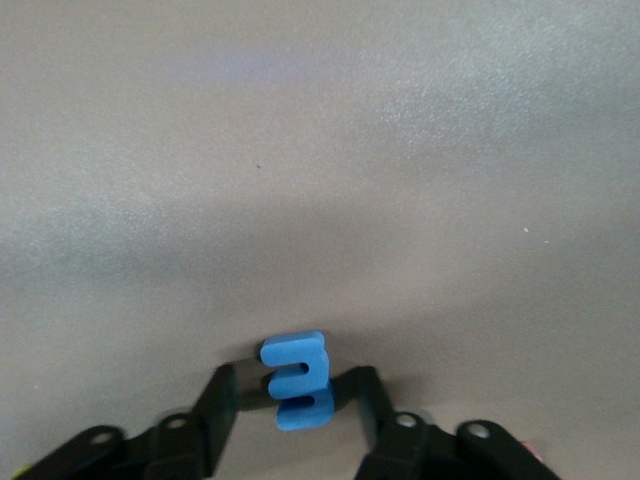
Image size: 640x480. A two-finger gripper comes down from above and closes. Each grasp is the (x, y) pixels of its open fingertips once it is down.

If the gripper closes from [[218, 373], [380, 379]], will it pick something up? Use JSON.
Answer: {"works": true}

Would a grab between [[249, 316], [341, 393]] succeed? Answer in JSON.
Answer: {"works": false, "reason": "slips"}

